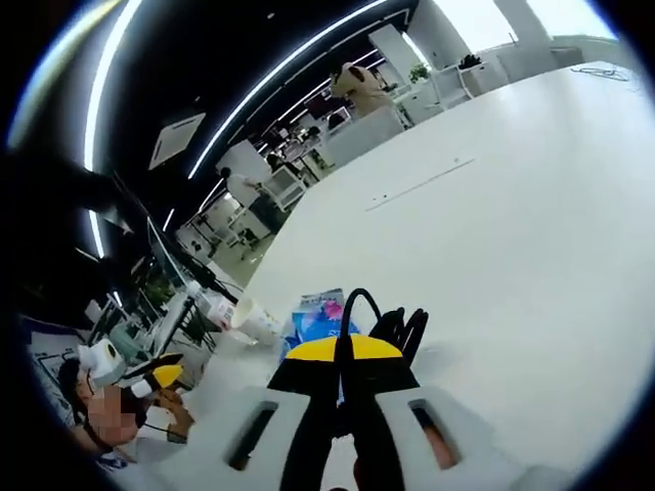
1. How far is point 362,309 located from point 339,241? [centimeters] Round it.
~22cm
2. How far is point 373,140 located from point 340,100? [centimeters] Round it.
~247cm
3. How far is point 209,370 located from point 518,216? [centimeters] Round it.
~72cm
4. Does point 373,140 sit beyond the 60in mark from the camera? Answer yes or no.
No.
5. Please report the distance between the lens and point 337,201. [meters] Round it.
Close to 0.73m.
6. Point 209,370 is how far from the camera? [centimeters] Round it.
Close to 42cm.
